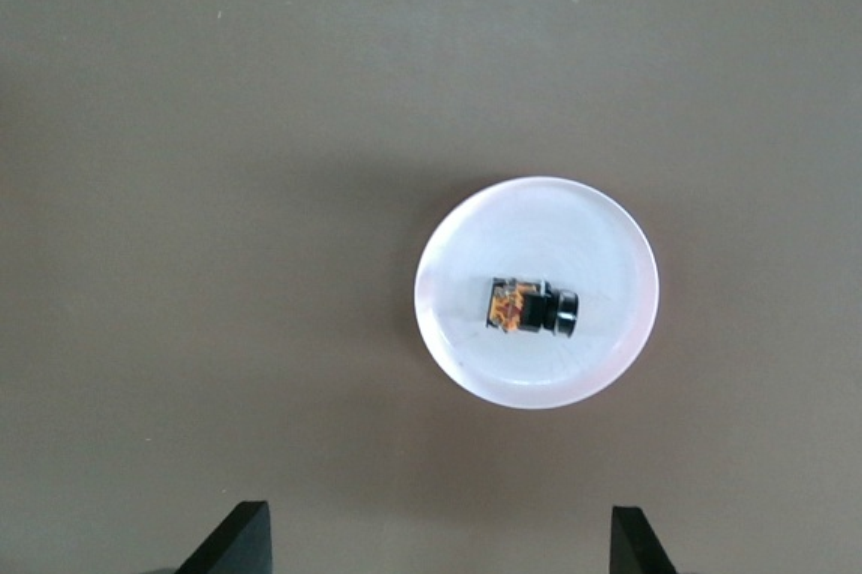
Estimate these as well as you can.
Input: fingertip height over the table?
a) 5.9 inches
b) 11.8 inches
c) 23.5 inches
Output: b)
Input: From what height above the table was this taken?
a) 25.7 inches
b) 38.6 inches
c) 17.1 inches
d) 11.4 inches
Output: c)
